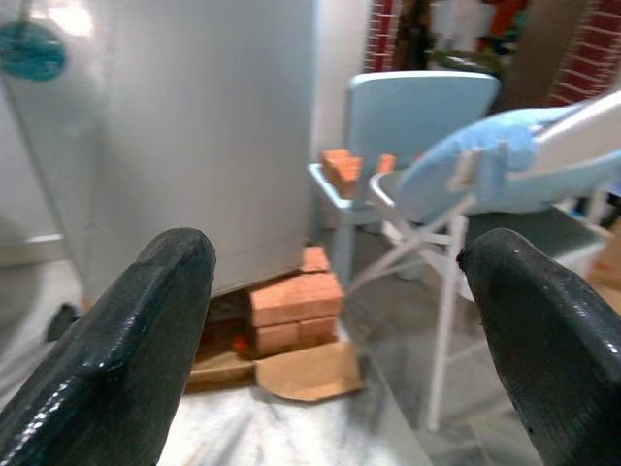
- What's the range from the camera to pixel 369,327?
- About 106.7 cm.
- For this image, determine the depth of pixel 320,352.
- It's 91.4 cm away.
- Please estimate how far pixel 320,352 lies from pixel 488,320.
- I'd say 86.2 cm.
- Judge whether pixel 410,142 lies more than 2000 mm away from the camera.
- No.
